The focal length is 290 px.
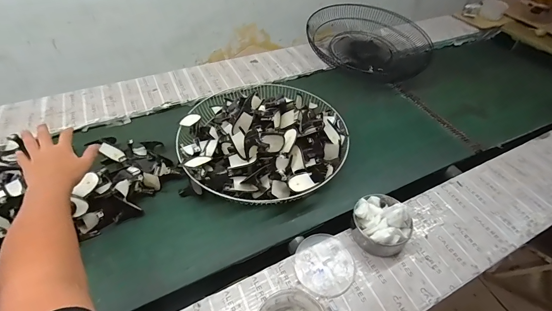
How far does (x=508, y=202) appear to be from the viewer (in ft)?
2.207

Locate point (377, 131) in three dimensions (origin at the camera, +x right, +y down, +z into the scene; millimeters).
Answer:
(328, -78, 902)

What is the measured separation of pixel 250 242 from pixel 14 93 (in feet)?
5.815

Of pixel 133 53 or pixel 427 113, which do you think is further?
pixel 133 53

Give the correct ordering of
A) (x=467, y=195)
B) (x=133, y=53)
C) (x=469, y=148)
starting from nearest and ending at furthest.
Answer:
(x=467, y=195), (x=469, y=148), (x=133, y=53)

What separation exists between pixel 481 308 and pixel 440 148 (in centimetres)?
101.8

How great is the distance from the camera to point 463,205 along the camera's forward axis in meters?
0.669

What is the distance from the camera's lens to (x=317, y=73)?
1067 mm

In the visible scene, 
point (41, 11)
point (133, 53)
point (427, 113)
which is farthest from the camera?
point (133, 53)

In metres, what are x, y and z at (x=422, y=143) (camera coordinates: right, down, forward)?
(0.448, -0.038, 0.848)

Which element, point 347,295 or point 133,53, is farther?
point 133,53

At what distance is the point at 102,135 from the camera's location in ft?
2.795

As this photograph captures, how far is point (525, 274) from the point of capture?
1347 mm

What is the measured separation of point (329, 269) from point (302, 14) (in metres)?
1.873

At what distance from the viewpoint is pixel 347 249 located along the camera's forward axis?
59.5 cm

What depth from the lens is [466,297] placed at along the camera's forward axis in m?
1.349

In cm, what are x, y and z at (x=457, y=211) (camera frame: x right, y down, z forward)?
(42.9, 13.1, 65.7)

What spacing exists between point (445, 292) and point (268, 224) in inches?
14.72

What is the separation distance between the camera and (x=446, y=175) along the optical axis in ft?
2.468

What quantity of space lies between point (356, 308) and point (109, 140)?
72.2 cm

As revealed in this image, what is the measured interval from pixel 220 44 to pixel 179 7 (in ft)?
1.026

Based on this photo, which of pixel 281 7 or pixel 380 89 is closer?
pixel 380 89

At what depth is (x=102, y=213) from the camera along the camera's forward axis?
2.066ft
